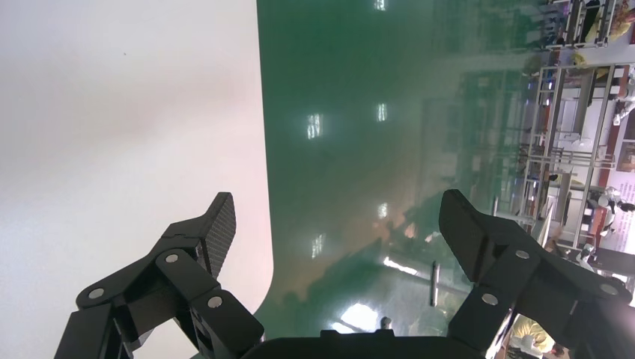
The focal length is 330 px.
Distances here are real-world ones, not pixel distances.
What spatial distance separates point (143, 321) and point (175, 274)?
0.018 metres

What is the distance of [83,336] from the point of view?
74mm

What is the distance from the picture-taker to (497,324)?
0.237 ft

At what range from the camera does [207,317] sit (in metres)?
0.077

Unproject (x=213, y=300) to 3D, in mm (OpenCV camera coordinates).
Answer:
(-27, 30, 82)

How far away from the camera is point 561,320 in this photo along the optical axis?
0.092 metres

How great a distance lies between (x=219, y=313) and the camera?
7.8 cm

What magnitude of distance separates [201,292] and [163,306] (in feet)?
0.073

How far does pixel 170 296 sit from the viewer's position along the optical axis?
9.8 centimetres

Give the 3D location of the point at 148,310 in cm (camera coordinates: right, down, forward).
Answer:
(-5.0, 3.7, 9.4)

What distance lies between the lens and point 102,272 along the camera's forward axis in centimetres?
19.9

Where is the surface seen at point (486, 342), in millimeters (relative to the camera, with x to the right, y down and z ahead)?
(35, 33, 68)

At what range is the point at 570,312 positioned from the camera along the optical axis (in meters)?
0.089

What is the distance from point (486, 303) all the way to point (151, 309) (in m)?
0.091

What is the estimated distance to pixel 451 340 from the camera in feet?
0.223
